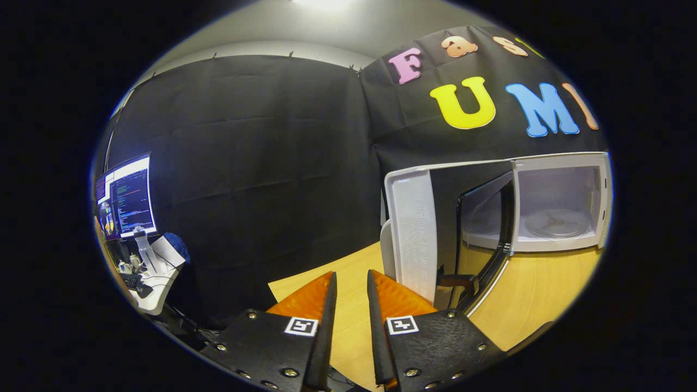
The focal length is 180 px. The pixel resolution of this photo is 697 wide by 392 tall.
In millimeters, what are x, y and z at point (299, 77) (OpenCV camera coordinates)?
(-336, -891, 798)

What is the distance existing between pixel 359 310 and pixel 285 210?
0.629m

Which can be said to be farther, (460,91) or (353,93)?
(353,93)

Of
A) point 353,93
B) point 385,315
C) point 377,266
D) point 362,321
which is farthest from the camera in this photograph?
point 353,93

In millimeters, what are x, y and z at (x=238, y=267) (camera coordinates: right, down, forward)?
(-529, 336, 646)

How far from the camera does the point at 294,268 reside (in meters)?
0.806

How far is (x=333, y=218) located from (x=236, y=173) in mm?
548

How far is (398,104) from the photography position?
0.889 meters

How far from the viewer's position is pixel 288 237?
0.793m

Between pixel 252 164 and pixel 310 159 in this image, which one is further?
pixel 310 159

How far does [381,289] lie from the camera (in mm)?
108

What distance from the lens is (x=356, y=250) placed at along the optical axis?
3.316 ft

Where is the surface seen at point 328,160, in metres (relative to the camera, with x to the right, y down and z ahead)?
(-0.134, -0.259, 0.910)

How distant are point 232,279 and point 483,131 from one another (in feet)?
4.553

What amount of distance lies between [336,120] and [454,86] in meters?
0.706

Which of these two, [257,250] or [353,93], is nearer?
[257,250]

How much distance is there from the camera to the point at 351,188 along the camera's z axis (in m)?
0.987

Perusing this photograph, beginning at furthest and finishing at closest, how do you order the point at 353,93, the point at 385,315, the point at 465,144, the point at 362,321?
the point at 353,93
the point at 465,144
the point at 362,321
the point at 385,315

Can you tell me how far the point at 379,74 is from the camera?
0.923 metres

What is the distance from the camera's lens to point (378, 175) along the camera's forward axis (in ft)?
3.555

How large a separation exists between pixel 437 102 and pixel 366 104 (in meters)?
0.521

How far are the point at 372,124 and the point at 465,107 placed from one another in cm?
62.5

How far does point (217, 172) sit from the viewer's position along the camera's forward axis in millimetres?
595
